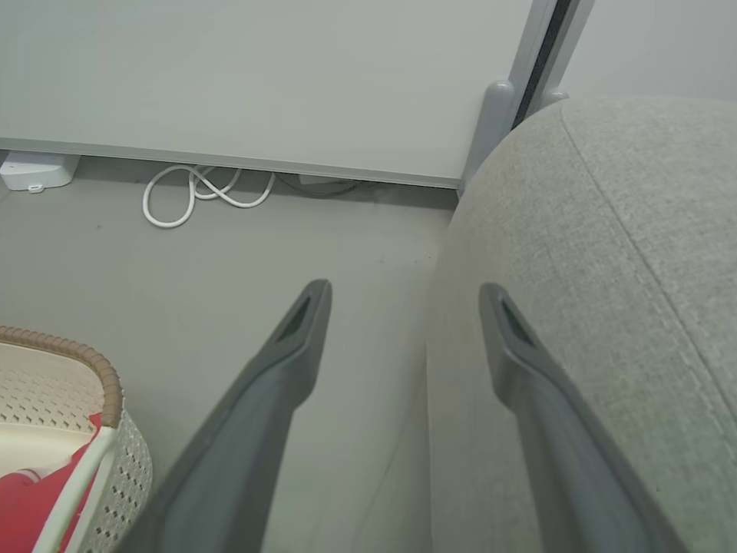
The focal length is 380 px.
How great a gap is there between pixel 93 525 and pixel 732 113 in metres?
0.44

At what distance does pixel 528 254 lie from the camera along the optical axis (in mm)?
176

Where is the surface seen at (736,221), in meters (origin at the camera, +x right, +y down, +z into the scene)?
(0.137, -0.020, 0.122)

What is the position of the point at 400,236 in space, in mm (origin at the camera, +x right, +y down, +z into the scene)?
(53, -66, 624)

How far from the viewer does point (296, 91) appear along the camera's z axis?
520 mm

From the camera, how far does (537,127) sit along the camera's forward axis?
0.23 metres

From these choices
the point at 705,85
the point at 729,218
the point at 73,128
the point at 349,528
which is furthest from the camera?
the point at 73,128

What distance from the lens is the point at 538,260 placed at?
0.552 ft

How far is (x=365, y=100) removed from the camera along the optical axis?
52.4cm

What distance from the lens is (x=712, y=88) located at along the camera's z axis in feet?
1.53

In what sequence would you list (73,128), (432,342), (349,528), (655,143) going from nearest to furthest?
(655,143) → (432,342) → (349,528) → (73,128)

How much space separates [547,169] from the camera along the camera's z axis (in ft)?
0.64

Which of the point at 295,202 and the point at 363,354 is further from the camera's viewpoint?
the point at 295,202

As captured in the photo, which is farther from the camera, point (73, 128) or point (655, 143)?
point (73, 128)

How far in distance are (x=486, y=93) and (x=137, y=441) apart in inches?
21.80

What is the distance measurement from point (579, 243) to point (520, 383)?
0.343ft

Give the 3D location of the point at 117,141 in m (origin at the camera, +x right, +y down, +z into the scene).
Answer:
(-0.375, -0.203, 0.590)

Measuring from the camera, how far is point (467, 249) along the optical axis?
248 mm

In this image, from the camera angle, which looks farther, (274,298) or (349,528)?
(274,298)

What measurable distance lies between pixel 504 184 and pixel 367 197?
476mm

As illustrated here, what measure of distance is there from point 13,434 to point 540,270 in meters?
0.50

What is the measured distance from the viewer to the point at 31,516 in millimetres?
248

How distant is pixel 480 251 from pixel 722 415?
0.15 metres
